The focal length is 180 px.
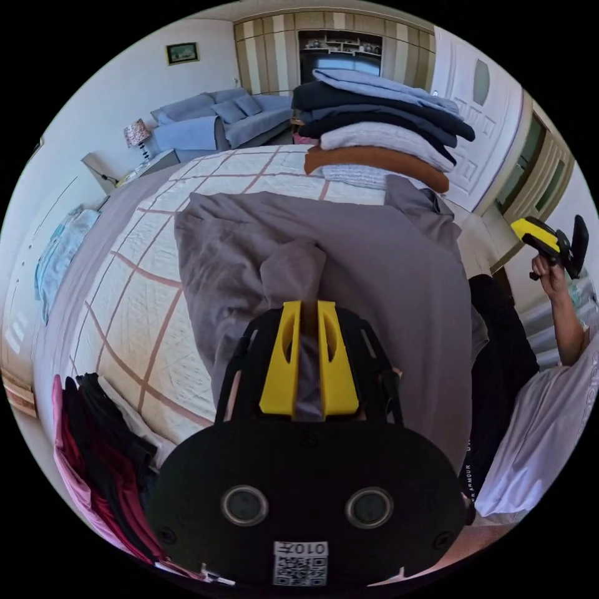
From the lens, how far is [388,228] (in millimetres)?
291

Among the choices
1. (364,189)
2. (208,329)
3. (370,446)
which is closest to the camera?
(370,446)

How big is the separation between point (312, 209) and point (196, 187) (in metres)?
0.44

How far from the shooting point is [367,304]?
24.3 cm

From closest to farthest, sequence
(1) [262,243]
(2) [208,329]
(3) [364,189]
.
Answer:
(2) [208,329], (1) [262,243], (3) [364,189]

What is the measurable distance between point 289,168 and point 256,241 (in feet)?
1.07

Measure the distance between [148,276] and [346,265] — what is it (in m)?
0.42

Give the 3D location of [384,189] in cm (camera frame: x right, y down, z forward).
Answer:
(21.7, -30.2, 37.0)

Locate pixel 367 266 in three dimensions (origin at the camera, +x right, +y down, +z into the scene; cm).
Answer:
(10.6, -6.3, 26.6)

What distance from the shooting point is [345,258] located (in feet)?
0.90

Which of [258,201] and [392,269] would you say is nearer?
[392,269]

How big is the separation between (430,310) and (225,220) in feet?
1.41

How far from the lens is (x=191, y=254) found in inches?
12.03

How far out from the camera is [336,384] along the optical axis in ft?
0.23

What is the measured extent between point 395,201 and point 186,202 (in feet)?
1.88

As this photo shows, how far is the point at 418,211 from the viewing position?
1.046 ft

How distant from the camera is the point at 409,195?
0.32 meters

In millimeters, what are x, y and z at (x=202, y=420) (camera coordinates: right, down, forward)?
(-142, 164, 195)

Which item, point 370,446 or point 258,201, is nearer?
point 370,446

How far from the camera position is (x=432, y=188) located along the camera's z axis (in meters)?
0.32

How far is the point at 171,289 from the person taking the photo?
0.28 meters

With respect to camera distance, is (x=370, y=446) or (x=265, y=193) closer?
(x=370, y=446)

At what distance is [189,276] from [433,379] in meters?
0.43
